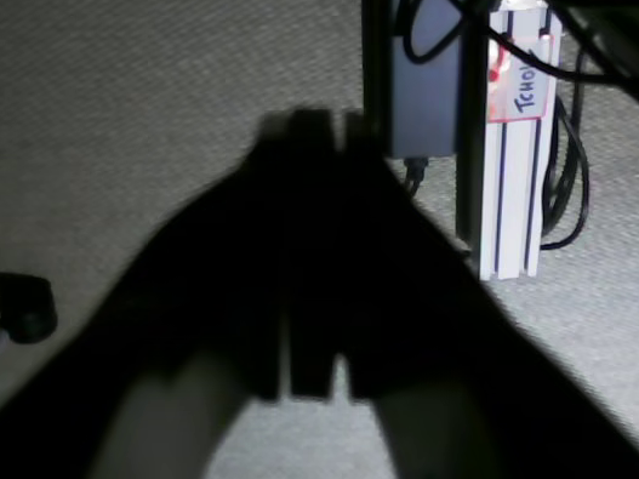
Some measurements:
depth at the aluminium profile seen at <515, 146> ... 0.63 m
point <485, 181> distance from lens ... 0.65 m
the aluminium profile seen at <515, 146>–point <103, 188> distance ... 0.44 m
far object point <549, 330> vs point <526, 203> ... point <549, 330>
